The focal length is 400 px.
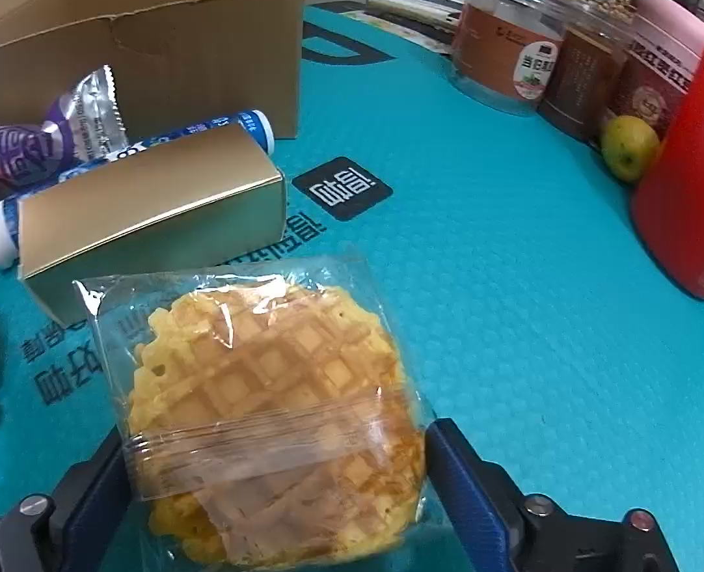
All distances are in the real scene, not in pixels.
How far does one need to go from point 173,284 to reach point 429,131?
19.4cm

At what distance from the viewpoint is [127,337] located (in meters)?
0.101

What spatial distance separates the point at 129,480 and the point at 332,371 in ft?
0.201

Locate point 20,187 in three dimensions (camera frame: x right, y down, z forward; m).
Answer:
(-0.161, -0.053, 0.144)

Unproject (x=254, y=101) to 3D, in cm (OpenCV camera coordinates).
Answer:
(-4.8, -9.7, 19.0)

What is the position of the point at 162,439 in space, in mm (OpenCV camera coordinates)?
(-46, 38, 85)

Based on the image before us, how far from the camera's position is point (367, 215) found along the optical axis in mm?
185

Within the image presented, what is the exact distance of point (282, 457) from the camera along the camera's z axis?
90 millimetres

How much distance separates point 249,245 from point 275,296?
0.163 ft

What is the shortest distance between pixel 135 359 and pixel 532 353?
14.6 cm

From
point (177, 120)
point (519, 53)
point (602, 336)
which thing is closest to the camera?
point (602, 336)

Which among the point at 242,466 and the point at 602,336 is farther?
the point at 602,336

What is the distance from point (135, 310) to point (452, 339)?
0.113m

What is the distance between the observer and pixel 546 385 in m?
0.144

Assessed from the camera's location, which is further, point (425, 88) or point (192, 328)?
point (425, 88)

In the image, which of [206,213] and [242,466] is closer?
[242,466]

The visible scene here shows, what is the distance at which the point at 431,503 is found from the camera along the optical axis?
0.110 m

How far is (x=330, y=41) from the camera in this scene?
1.085 feet

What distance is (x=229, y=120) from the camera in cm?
17.2

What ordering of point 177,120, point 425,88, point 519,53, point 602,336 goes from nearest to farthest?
point 602,336
point 177,120
point 519,53
point 425,88

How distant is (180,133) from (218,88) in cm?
3.6

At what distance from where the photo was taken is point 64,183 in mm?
123

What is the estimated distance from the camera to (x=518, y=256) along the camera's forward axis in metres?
0.185
